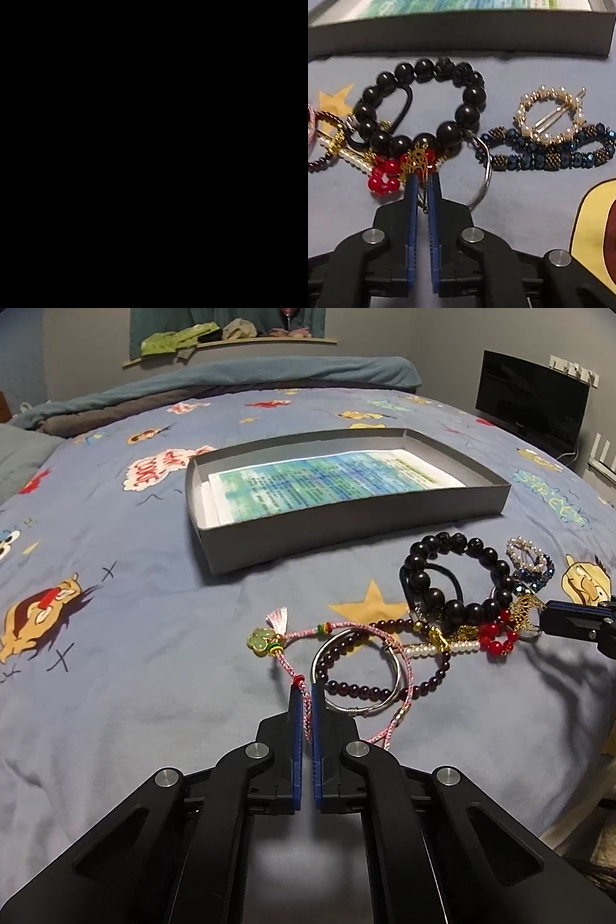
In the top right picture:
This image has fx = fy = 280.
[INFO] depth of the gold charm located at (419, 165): 144 millimetres
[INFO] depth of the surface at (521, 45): 184 millimetres
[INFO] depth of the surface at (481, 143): 149 millimetres
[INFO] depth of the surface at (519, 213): 132 millimetres
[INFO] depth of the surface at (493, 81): 178 millimetres
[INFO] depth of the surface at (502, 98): 169 millimetres
